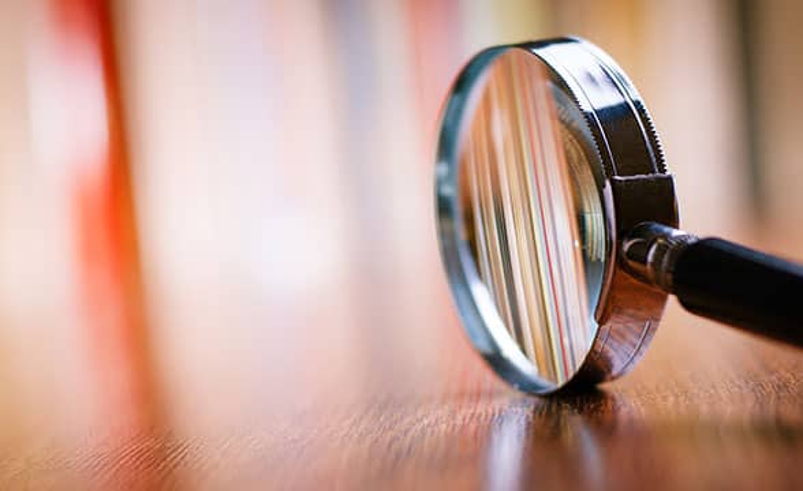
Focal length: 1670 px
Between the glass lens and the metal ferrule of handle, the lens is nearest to the metal ferrule of handle.
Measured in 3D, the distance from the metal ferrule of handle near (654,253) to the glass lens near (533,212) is five centimetres.
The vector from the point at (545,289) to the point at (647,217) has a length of four centimetres.
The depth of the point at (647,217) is thirty-three centimetres.
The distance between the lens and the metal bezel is thirty-three centimetres.
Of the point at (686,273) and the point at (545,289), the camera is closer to the point at (686,273).
